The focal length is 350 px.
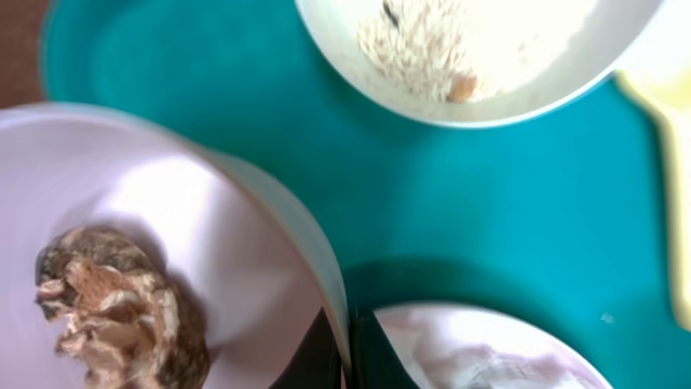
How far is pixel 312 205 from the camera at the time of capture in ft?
0.598

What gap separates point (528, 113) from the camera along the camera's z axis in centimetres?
11.9

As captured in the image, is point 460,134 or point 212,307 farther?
point 460,134

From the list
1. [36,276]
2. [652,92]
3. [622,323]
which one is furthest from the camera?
[622,323]

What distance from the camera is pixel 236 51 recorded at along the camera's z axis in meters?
0.170

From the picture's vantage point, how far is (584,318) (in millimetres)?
174

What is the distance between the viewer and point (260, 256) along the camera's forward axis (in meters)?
0.117

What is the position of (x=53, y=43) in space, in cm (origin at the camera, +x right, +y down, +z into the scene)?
(-14.2, -7.3, 16.8)

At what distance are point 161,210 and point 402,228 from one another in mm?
110

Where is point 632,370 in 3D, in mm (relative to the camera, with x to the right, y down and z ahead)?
(145, 89, 176)

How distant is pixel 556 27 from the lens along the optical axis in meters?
0.132

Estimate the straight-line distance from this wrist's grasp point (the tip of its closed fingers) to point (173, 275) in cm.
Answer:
5.9

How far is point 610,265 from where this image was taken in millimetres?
166

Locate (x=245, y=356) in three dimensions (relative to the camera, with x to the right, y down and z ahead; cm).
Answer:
(-3.5, 5.5, 12.0)

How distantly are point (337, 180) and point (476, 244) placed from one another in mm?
76

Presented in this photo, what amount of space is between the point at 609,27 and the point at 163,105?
0.195 meters

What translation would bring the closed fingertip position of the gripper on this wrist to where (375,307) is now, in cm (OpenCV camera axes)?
(1.6, 2.7, 9.4)

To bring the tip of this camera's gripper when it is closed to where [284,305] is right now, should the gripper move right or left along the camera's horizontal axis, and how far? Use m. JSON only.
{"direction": "left", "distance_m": 0.020}

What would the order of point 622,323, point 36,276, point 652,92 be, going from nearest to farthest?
point 36,276 < point 652,92 < point 622,323

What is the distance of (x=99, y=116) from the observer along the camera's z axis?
0.608 ft

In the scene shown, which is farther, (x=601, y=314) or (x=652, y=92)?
(x=601, y=314)

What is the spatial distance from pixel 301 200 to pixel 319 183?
0.013m

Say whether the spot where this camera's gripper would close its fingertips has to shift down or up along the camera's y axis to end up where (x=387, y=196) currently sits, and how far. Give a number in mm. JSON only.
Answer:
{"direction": "up", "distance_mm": 33}

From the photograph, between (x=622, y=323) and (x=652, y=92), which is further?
(x=622, y=323)

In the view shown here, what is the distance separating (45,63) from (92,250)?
12.2cm

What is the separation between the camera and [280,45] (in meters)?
0.167

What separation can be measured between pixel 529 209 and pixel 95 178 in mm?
175
